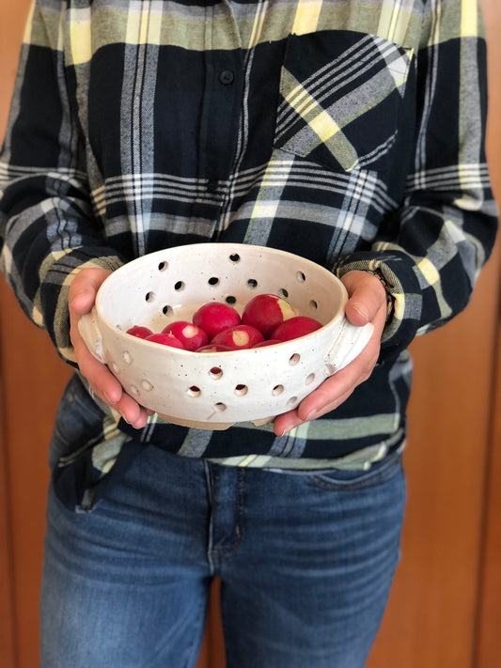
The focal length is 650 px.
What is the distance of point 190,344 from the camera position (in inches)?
22.4

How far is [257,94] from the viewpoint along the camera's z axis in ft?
2.33

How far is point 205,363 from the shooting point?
460mm

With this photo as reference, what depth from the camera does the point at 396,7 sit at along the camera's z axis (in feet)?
2.26

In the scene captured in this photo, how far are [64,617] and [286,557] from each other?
0.27 m

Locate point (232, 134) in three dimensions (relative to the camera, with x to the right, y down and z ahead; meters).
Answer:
(-0.02, -0.22, 0.71)

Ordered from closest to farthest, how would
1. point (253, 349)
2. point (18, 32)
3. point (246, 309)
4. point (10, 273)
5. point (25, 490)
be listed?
1. point (253, 349)
2. point (246, 309)
3. point (10, 273)
4. point (18, 32)
5. point (25, 490)

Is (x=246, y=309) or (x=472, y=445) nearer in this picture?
(x=246, y=309)

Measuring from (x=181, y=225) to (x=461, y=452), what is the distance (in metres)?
0.68

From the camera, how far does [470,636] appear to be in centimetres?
121

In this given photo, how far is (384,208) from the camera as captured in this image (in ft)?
2.46

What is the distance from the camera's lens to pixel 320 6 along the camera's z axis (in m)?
0.70

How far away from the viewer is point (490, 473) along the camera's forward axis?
3.69 ft

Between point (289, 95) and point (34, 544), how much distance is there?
1053 millimetres

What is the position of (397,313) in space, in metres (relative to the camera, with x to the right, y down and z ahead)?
(0.14, -0.02, 0.62)

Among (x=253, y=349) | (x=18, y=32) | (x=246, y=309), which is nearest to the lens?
(x=253, y=349)

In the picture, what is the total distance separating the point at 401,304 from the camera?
0.62m

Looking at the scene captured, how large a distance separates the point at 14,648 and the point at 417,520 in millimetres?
879

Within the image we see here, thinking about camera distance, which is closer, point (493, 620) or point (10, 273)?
point (10, 273)

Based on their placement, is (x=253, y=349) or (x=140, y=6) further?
(x=140, y=6)

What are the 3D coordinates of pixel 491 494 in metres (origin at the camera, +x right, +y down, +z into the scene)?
(0.42, 0.28, 1.13)

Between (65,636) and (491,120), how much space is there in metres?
0.91

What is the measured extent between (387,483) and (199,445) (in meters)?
0.24
